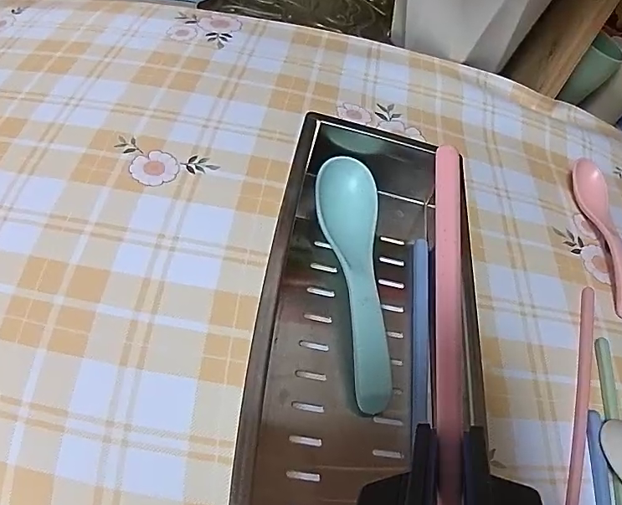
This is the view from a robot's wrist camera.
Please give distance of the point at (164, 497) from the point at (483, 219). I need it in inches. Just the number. 10.1
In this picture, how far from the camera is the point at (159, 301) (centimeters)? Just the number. 24.4
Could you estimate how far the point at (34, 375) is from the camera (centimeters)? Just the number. 20.6
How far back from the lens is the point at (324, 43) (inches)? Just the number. 17.1
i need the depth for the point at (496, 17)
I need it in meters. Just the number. 0.406
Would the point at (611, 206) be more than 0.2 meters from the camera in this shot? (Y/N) Y.
